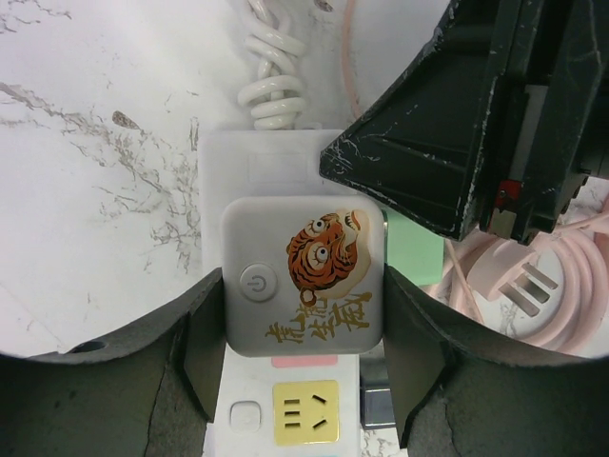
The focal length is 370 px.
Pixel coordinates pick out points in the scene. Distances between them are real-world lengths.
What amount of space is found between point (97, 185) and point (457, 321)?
0.643ft

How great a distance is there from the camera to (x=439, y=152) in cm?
13.2

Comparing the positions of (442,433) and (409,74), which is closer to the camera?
(442,433)

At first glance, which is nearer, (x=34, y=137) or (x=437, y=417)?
(x=437, y=417)

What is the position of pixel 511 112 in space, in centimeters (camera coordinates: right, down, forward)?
(6.0, -3.5, 11.0)

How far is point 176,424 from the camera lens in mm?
88

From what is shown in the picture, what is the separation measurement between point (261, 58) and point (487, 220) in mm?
149

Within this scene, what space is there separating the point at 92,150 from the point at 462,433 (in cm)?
21.5

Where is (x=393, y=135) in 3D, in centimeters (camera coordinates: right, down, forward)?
(3.3, -3.7, 14.5)

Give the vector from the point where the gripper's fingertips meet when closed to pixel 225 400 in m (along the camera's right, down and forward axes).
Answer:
(-0.041, 0.068, 0.039)

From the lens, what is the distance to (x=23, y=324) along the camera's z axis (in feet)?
0.679

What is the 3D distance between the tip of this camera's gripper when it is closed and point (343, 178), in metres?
0.050

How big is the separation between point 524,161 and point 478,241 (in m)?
0.119

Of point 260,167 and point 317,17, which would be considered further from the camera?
point 317,17

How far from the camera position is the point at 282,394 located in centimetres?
19.1

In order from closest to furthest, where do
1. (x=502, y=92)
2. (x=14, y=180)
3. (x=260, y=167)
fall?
(x=502, y=92) < (x=260, y=167) < (x=14, y=180)

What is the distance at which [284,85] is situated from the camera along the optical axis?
0.203m

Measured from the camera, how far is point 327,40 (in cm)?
20.8

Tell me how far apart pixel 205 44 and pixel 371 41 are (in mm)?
93

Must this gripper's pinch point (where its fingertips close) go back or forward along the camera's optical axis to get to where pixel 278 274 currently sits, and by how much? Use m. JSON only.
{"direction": "back", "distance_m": 0.024}

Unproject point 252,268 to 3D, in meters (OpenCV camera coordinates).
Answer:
(-0.019, 0.012, 0.124)

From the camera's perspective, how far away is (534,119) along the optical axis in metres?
0.107

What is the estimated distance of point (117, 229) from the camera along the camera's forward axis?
0.207 metres

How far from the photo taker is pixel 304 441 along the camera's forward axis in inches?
7.63

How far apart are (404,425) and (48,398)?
9.7 centimetres

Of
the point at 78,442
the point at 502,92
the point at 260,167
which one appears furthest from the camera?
the point at 260,167

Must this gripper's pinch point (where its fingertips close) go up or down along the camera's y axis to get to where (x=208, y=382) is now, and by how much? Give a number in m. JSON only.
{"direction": "down", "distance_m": 0.029}
